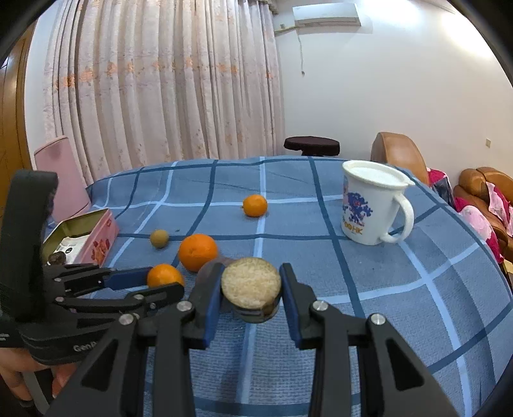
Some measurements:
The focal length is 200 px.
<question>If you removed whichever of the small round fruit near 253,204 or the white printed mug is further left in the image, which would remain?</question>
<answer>the white printed mug</answer>
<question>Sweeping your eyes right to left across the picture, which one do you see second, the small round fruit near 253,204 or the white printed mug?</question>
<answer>the small round fruit</answer>
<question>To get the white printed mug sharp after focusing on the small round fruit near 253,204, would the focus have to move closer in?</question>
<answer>yes</answer>
